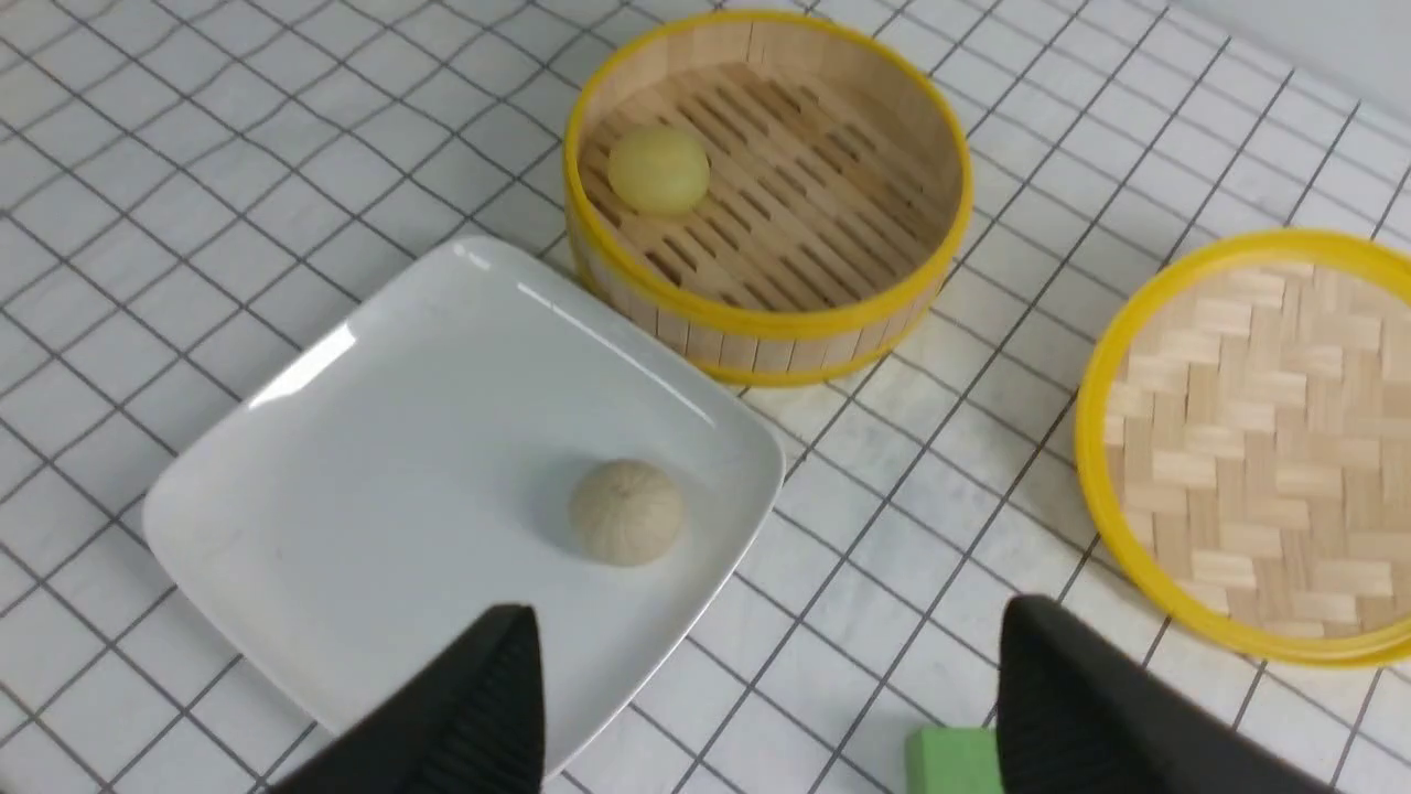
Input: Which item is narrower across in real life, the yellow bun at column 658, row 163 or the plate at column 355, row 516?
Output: the yellow bun
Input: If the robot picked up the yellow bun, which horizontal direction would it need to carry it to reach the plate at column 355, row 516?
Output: left
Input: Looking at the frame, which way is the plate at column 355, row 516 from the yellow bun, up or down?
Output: down
